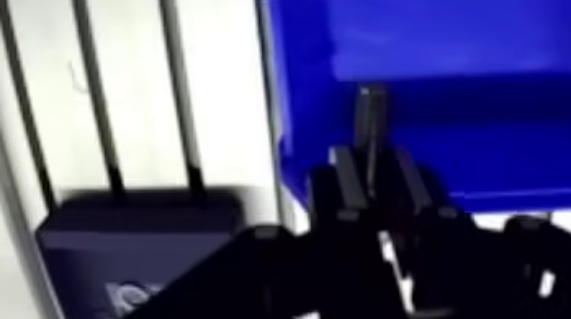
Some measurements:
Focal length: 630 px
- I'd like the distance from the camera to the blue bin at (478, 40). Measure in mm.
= 296
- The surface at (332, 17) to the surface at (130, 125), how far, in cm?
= 12.9
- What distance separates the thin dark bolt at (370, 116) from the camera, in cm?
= 17.3
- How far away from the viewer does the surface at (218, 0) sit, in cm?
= 30.5
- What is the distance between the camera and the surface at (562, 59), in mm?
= 295
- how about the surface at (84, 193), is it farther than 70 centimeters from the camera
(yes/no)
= No
